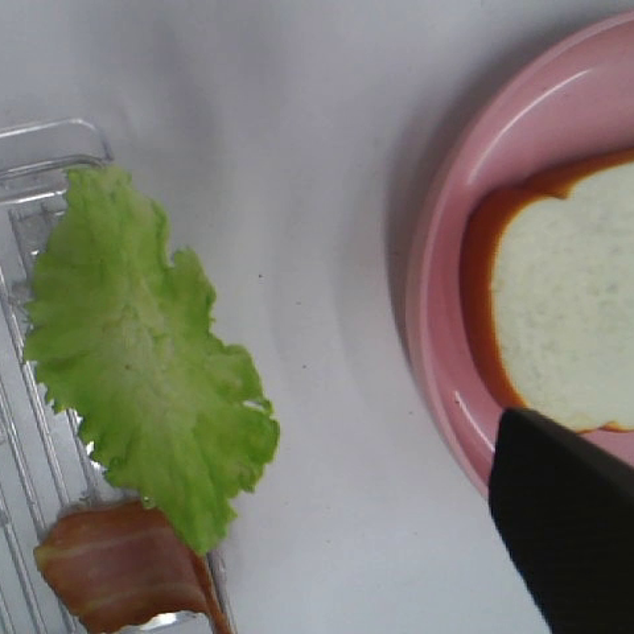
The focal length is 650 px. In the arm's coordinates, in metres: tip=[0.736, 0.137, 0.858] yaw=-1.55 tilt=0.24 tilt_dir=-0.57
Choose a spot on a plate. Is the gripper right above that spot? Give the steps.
Plate: pixel (585, 99)
Going straight down, the gripper lands at: (208, 387)
Offset right in the image ≈ 0.150 m
Offset up in the image ≈ 0.083 m
Image right, in the arm's axes = (cos(yaw), sin(yaw)) = (cos(-1.55), sin(-1.55)) = (0.021, -1.000)
Image up, in the arm's axes = (-sin(yaw), cos(yaw)) = (1.000, 0.021)
Move = offset right × image right + offset up × image up = 0.150 × (0.021, -1.000) + 0.083 × (1.000, 0.021) = (0.086, -0.148) m
Goal = tip + move = (0.736, 0.137) + (0.086, -0.148) = (0.822, -0.011) m
Length of the move = √(0.086² + (-0.148)²) = 0.171 m
Lined up (within 0.02 m)? 0.171 ≥ 0.02, so no
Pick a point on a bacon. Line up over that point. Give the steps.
Bacon: pixel (115, 562)
Going straight down, the gripper lands at: (208, 387)
Offset right in the image ≈ -0.026 m
Offset up in the image ≈ -0.090 m
Image right, in the arm's axes = (cos(yaw), sin(yaw)) = (cos(-1.55), sin(-1.55)) = (0.021, -1.000)
Image up, in the arm's axes = (-sin(yaw), cos(yaw)) = (1.000, 0.021)
Move = offset right × image right + offset up × image up = -0.026 × (0.021, -1.000) + (-0.090) × (1.000, 0.021) = (-0.091, 0.024) m
Goal = tip + move = (0.736, 0.137) + (-0.091, 0.024) = (0.645, 0.161) m
Length of the move = √((-0.091)² + 0.024²) = 0.094 m
Lined up to begin with (within 0.02 m)? 0.094 ≥ 0.02, so no
